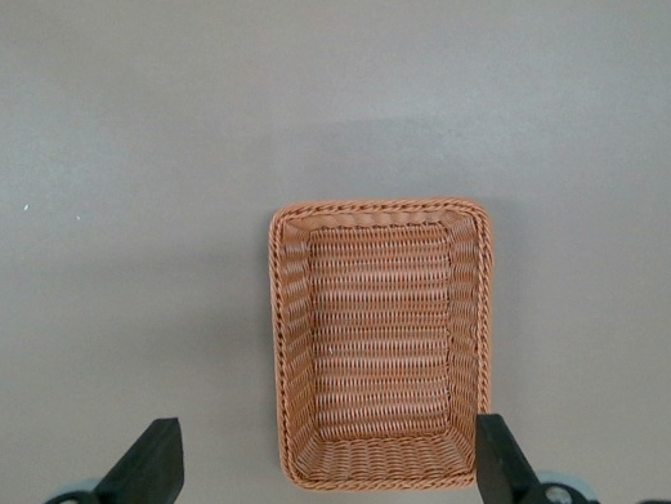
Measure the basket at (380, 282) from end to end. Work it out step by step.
Real size ≈ 33.5 cm
Edge pixels: (379, 201), (386, 489)
Size in pixels = √((386 - 379)² + (489 - 201)²) = 288 px
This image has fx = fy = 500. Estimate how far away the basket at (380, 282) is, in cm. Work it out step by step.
Depth = focal length · real size / size in pixels = 500 · 33.5 / 288 = 58.2 cm
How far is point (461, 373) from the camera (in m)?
0.59
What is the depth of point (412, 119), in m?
0.58
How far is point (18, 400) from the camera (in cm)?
63.5
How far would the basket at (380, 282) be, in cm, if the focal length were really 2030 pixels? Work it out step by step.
Depth = focal length · real size / size in pixels = 2030 · 33.5 / 288 = 236.1 cm
